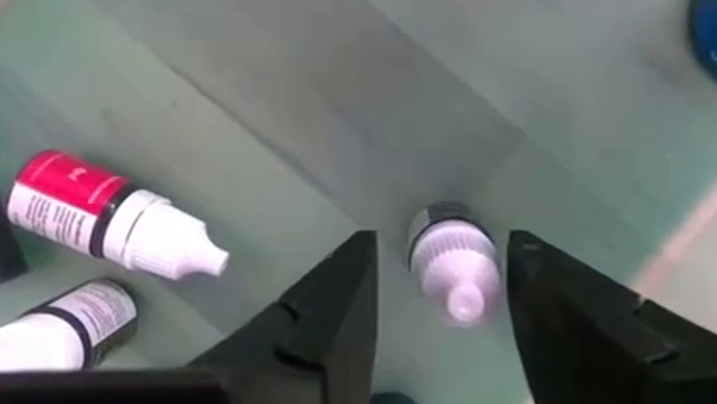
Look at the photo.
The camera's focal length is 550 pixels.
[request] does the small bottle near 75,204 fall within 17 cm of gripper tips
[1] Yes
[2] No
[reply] 1
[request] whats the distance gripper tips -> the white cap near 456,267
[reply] 0.013 m
